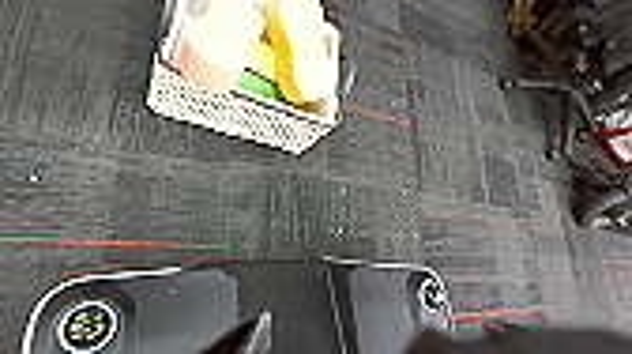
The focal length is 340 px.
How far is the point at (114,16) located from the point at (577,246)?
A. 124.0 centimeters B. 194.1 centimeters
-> B
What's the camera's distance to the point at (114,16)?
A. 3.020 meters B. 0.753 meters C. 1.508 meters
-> B
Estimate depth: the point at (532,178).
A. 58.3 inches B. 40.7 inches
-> A
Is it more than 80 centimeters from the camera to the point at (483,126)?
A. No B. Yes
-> B
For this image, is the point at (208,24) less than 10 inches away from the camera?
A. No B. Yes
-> A
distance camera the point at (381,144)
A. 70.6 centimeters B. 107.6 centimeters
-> B
